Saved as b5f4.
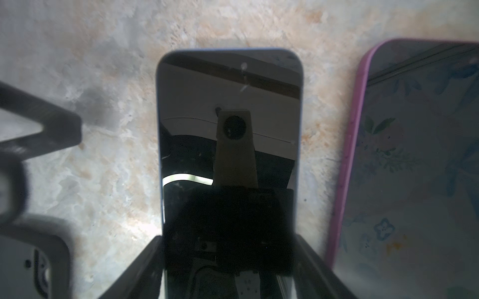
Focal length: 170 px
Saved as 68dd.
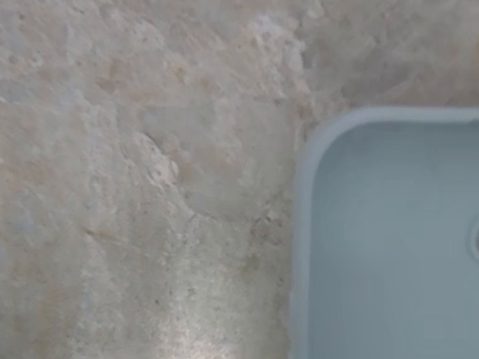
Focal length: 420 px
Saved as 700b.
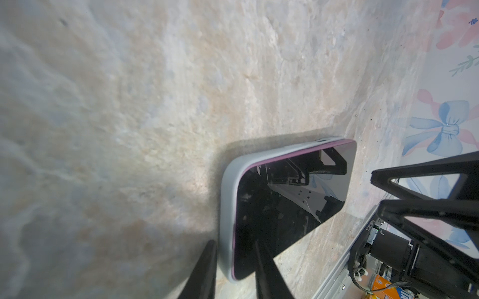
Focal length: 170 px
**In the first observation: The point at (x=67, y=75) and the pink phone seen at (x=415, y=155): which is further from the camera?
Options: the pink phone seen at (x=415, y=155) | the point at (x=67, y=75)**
the point at (x=67, y=75)

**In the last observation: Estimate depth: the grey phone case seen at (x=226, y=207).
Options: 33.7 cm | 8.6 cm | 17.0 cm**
8.6 cm

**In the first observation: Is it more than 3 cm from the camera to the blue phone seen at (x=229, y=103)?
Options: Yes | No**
Yes

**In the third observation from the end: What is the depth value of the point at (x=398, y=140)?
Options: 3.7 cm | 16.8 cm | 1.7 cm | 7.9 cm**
7.9 cm

